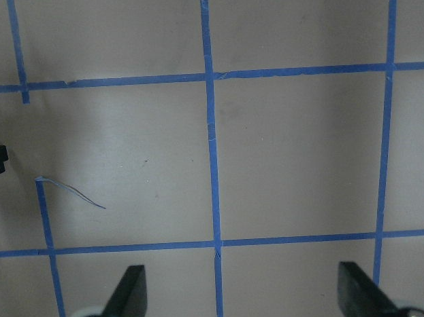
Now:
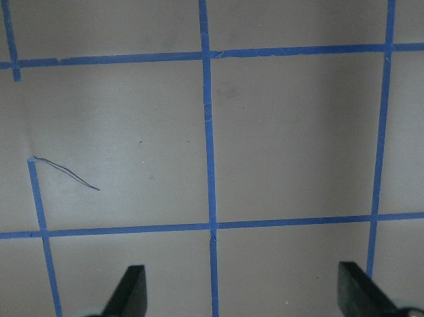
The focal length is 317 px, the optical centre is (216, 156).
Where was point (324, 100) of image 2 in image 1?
[326, 118]
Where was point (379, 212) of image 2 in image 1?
[384, 229]
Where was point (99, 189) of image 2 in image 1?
[104, 208]
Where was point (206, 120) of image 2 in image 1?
[210, 139]
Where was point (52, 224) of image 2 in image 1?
[58, 242]
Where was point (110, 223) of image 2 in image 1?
[116, 241]
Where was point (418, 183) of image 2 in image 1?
[422, 200]
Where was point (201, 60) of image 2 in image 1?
[204, 81]
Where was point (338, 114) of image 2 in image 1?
[341, 132]
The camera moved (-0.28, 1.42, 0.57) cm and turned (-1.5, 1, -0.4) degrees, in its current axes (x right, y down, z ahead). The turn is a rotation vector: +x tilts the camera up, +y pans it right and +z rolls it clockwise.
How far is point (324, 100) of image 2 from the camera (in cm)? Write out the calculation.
In image 1: (326, 118)
Lens distortion: small
Corrected for the turn = (326, 118) rotated by (1.5, -1, 0.4) degrees = (320, 111)
Disparity in y = 111 − 100 = 11 px
Pixels from centre = 111 − 156 = -45 px
Depth = (focal length × move down − pixels from centre × move ahead) ÷ disparity = (317 × 1.42 − (-45) × 0.57) ÷ 11 = (450.14 − (-25.65)) ÷ 11 = 475.79 ÷ 11 = 43.3 cm
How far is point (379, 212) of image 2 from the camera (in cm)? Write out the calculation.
In image 1: (384, 229)
Lens distortion: small
Corrected for the turn = (384, 229) rotated by (1.5, -1, 0.4) degrees = (376, 221)
Disparity in y = 221 − 212 = 9 px, too small to triangulate
Depth by eye ≈ 46.8 cm
